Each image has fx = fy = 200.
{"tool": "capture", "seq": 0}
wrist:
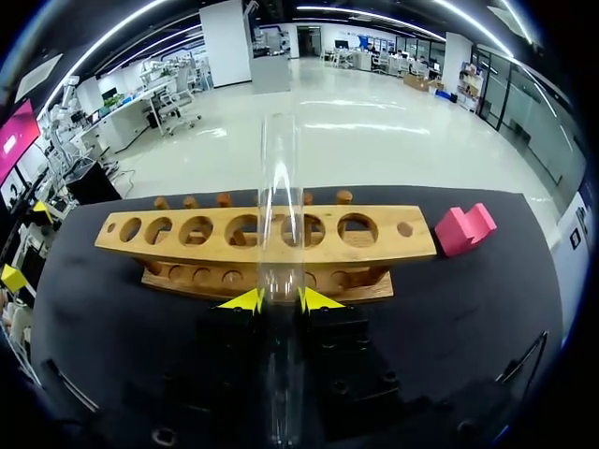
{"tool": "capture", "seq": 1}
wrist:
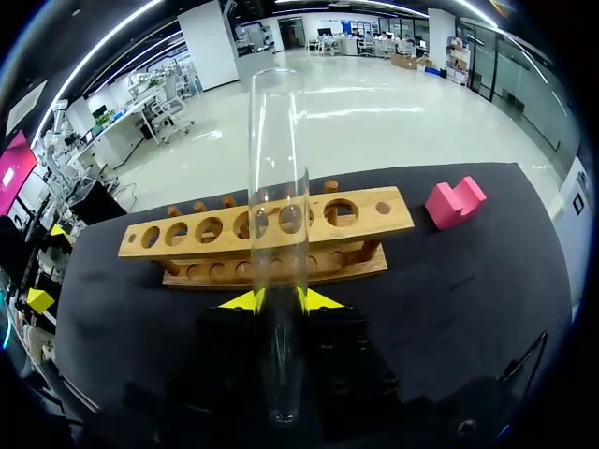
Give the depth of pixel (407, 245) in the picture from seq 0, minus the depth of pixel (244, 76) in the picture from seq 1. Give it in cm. -265 cm
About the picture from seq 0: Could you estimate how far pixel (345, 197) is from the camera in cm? approx. 13 cm
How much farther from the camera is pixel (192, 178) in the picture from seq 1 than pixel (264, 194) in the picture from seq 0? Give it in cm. 156 cm
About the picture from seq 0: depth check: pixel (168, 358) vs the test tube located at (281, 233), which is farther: pixel (168, 358)
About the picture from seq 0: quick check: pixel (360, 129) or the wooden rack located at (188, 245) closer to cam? the wooden rack located at (188, 245)
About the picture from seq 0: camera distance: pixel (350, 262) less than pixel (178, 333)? yes
